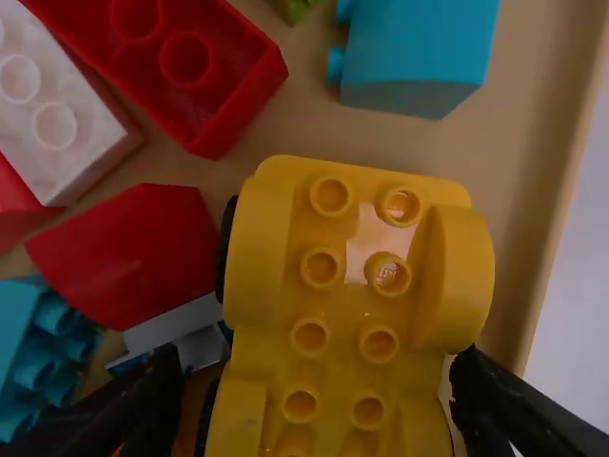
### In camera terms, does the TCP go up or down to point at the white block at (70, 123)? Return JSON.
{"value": "up"}

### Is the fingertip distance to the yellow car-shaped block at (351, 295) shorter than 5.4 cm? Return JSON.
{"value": true}

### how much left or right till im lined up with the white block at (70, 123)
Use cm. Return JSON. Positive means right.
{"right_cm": -6.4}

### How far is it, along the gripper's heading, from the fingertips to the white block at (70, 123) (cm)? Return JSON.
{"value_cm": 2.9}

